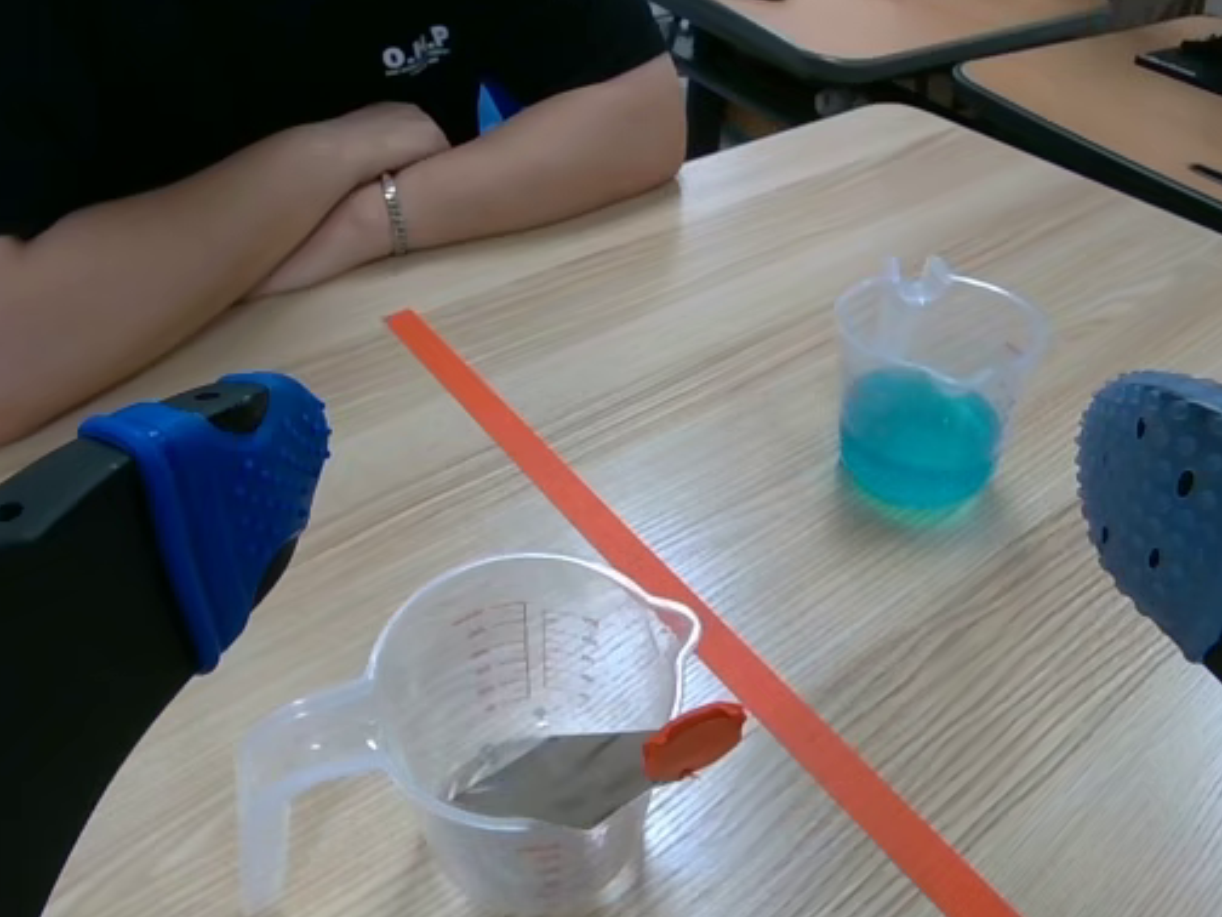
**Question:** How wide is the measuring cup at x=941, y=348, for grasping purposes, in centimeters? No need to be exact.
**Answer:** about 8 centimeters

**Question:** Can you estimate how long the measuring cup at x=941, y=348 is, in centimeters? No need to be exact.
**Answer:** about 12 centimeters

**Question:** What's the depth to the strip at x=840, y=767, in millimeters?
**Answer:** about 354 millimeters

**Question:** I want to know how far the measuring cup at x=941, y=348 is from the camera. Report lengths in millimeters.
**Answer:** about 486 millimeters

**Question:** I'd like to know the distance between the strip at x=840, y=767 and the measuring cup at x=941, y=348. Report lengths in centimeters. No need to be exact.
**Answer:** about 22 centimeters

